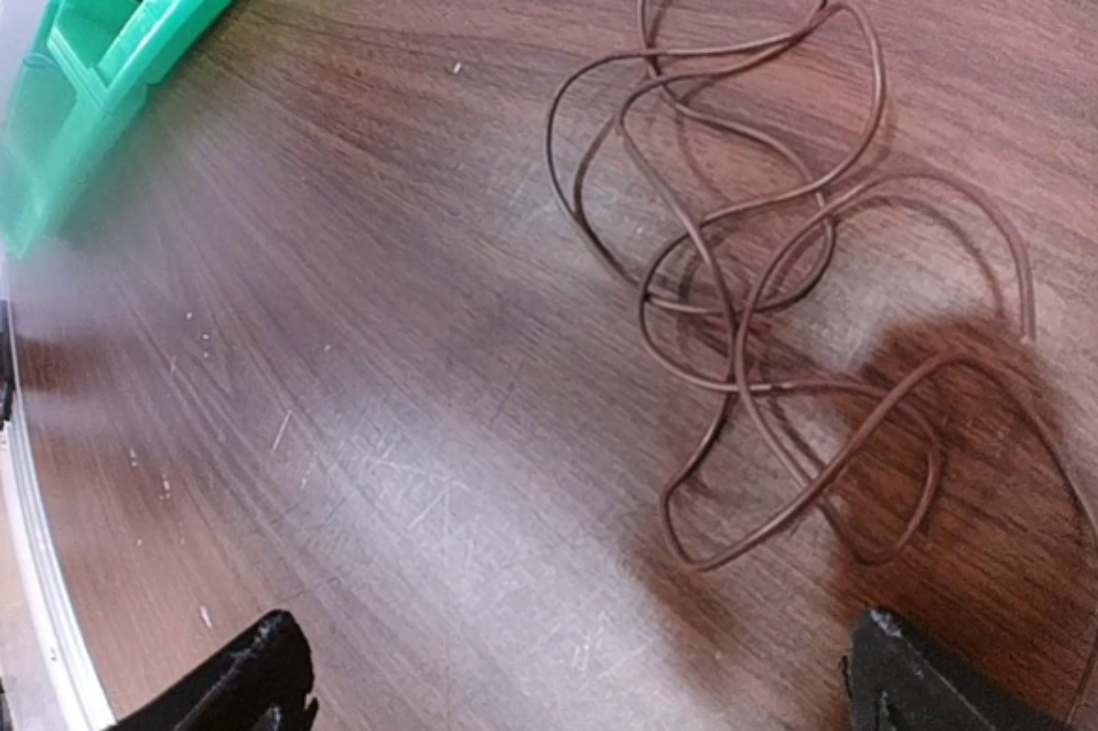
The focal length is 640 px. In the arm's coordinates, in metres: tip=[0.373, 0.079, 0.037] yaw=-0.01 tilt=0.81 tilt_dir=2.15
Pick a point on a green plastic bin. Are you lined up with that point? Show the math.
Green plastic bin: at (108, 46)
Where the gripper would land if lowered vertically: (654, 623)
Error right in the picture ≈ -0.307 m
Error up in the picture ≈ 0.264 m
Picture right, in the arm's axes = (cos(yaw), sin(yaw)) = (cos(-0.01), sin(-0.01)) = (1.000, -0.010)
Picture up, in the arm's axes = (-sin(yaw), cos(yaw)) = (0.010, 1.000)
Move = error right × picture right + error up × picture up = -0.307 × (1.000, -0.010) + 0.264 × (0.010, 1.000) = (-0.304, 0.267) m
Goal = tip + move = (0.373, 0.079) + (-0.304, 0.267) = (0.069, 0.346) m
Length of the move = √((-0.304)² + 0.267²) = 0.405 m
Lined up (within 0.02 m)? 0.405 ≥ 0.02, so no
